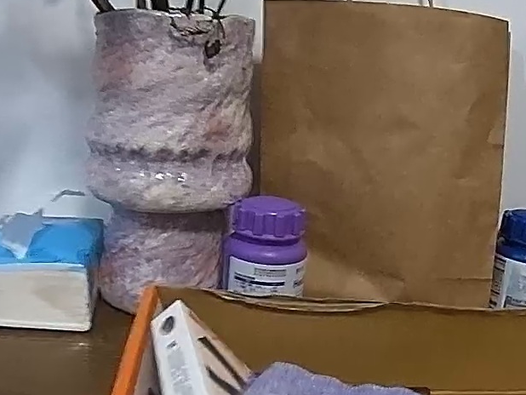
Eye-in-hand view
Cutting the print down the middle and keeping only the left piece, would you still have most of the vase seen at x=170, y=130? yes
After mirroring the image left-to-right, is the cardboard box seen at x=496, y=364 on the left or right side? left
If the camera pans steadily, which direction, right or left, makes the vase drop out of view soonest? right
